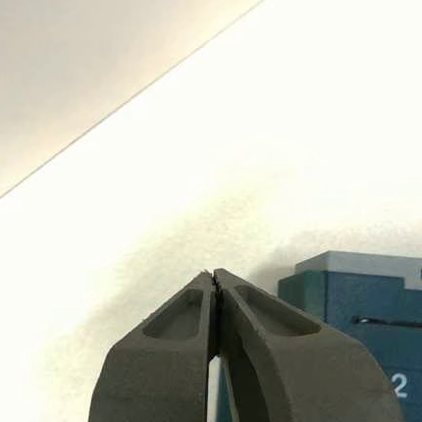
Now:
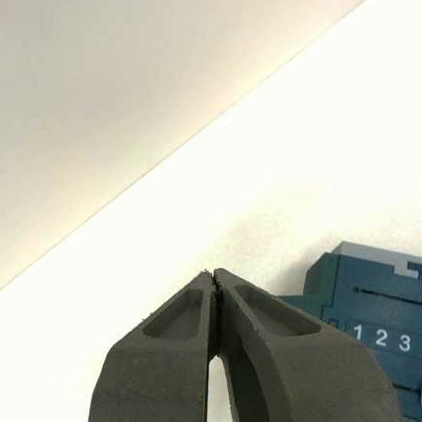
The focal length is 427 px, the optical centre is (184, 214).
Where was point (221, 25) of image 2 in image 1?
out of view
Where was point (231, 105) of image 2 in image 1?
[190, 55]
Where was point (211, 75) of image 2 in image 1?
[160, 8]
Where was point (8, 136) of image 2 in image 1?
out of view
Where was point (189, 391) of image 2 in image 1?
on the gripper
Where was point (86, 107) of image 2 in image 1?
out of view
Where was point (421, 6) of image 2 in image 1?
out of view
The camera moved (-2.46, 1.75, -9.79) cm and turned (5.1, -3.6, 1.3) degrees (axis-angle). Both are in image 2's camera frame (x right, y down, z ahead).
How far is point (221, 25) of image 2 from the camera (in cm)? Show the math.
In image 1: out of view, so can't triangulate
Estimated depth ≈ 33.7 cm
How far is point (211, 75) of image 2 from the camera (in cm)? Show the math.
In image 1: (160, 8)
Lens distortion: small
Corrected for the turn = (160, 8) rotated by (-5.1, 3.6, -1.3) degrees = (183, 54)
Shift in x = 183 − 211 = -28 px
Pixels from centre = 183 − 184 = -1 px
Depth = (focal length × move right − pixels from centre × move ahead) / shift = (427 × (-2.46) − (-1) × (-9.79)) / (-28) = (-1050.42 − 9.79) / (-28) = -1060.21 / (-28) = 37.9 cm
